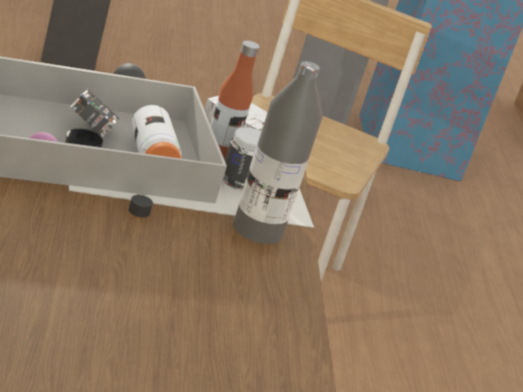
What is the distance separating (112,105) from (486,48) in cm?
249.0

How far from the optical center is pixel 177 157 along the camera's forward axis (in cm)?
221.9

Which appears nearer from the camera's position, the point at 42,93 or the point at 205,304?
the point at 205,304

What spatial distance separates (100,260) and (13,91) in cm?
51.9

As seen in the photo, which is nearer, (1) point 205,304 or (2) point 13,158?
(1) point 205,304

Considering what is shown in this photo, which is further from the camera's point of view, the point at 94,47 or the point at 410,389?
the point at 94,47

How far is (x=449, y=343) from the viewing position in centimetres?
386.5

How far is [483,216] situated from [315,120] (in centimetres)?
272.9

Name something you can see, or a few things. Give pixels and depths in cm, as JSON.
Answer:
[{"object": "cylinder", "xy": [140, 206], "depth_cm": 210.4}, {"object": "bottle", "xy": [280, 159], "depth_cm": 207.2}]

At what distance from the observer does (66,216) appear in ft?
6.744

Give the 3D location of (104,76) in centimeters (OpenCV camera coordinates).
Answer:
(-29.0, -22.0, 237.5)

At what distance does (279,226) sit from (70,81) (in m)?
0.512

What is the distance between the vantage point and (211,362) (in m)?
1.822

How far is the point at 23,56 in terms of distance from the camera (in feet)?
15.690

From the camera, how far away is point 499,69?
466.5cm

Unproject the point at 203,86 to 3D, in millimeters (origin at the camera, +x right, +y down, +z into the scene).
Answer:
(-226, -422, 4992)

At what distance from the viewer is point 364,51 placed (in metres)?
3.766

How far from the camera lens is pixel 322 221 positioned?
430.9cm
